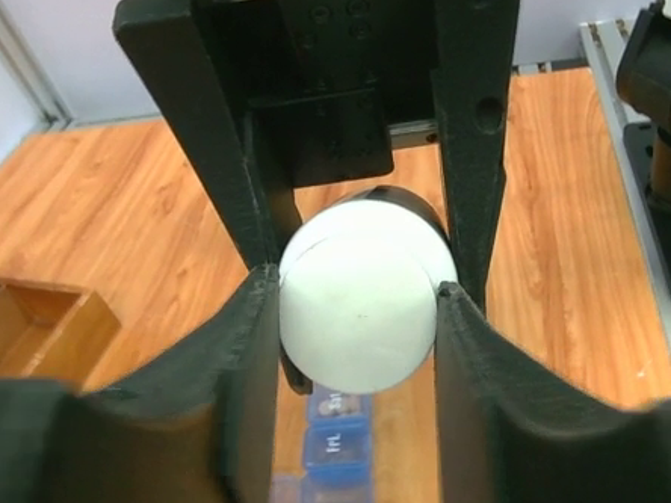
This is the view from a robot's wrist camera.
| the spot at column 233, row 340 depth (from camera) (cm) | 9.9 |
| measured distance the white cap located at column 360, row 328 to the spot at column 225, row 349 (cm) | 4.9 |
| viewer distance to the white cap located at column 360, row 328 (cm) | 13.8 |
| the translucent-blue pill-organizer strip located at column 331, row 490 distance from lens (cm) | 33.4 |
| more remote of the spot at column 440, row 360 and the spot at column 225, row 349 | spot at column 440, row 360 |
